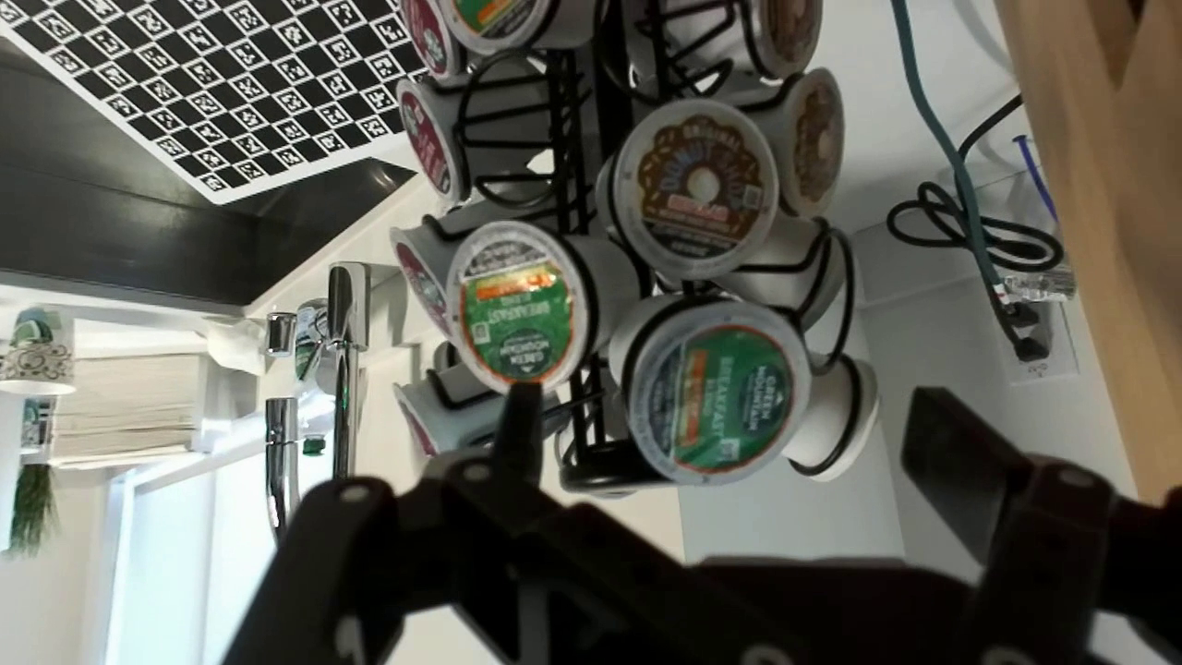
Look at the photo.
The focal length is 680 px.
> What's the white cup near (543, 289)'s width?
About 0.05 meters.
